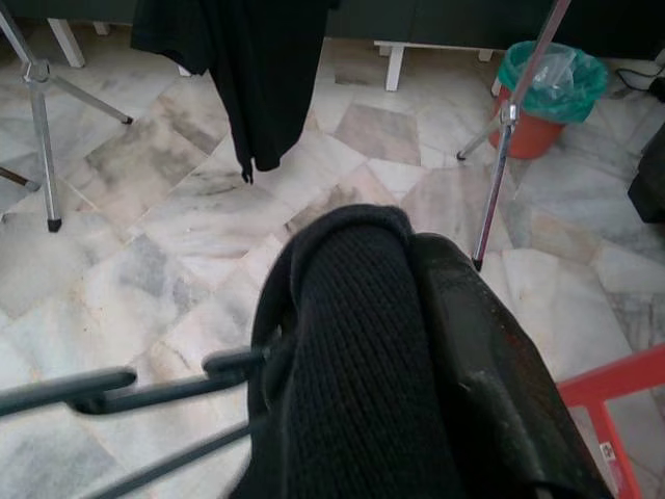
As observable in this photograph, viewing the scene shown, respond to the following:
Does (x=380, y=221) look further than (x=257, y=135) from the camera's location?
No

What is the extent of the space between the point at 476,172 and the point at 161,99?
108.3cm

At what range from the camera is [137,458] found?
77.4 cm

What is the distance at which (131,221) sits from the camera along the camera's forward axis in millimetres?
1110

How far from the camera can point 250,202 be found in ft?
3.834

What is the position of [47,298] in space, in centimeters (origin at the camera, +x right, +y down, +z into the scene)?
(-65.9, 13.5, 96.3)

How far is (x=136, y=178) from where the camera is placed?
120.9cm

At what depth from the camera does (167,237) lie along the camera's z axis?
1.081 metres

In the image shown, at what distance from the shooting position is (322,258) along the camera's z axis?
70 mm

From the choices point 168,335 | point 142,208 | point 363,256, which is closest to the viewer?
point 363,256

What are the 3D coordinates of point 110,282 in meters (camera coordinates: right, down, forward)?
(-0.527, 0.098, 0.994)

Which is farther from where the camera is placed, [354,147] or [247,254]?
[354,147]

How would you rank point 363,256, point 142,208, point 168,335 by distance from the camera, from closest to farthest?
point 363,256, point 168,335, point 142,208

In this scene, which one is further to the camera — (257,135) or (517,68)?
(517,68)

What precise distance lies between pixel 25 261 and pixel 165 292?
370mm

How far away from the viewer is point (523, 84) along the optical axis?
878mm

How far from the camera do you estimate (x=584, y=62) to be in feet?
3.924

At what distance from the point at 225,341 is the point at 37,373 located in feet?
1.264

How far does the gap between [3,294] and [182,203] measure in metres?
0.459

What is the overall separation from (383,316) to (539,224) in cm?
124.6

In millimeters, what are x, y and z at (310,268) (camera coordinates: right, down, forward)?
(-4, 5, 71)

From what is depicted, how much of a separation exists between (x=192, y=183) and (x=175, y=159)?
0.405 ft

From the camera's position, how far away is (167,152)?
1283 millimetres
